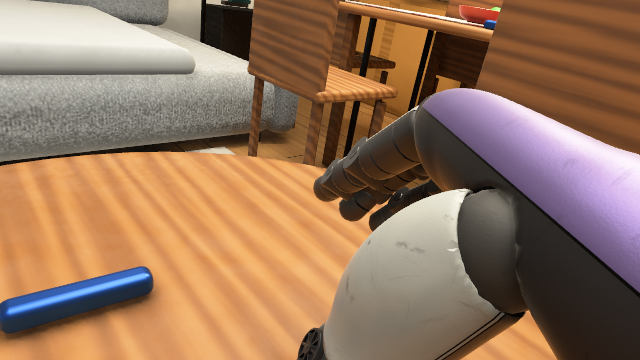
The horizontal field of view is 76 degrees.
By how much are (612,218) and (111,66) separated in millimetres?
1720

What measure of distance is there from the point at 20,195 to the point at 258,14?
1.089 meters

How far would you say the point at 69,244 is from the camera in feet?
1.583

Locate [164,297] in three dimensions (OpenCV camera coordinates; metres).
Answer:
(-0.163, 0.123, 0.430)

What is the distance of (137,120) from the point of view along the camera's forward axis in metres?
1.608

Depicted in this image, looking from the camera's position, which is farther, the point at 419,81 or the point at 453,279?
the point at 419,81

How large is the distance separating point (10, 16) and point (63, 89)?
68.3cm

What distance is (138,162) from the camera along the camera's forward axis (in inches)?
27.83

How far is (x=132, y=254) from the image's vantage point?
1.588ft

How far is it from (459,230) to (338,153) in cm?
208.2

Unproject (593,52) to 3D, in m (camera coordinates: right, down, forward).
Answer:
(0.494, -0.230, 0.739)

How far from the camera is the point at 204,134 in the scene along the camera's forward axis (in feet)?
6.131

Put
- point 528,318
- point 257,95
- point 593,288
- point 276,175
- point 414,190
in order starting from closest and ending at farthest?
point 593,288
point 414,190
point 528,318
point 276,175
point 257,95

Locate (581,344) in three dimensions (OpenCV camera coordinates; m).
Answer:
(0.056, 0.035, 0.087)

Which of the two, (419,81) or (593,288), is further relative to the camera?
(419,81)

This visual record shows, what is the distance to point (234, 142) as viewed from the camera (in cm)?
210.5

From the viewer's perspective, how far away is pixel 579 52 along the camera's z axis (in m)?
0.755

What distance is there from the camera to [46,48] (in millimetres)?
1392

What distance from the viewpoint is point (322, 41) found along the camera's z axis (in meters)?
1.235

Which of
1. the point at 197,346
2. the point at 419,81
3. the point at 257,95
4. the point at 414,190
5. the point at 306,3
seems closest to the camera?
the point at 414,190

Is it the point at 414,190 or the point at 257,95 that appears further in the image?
the point at 257,95

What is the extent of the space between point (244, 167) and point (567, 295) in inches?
27.37

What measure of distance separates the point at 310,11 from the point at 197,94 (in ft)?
2.342
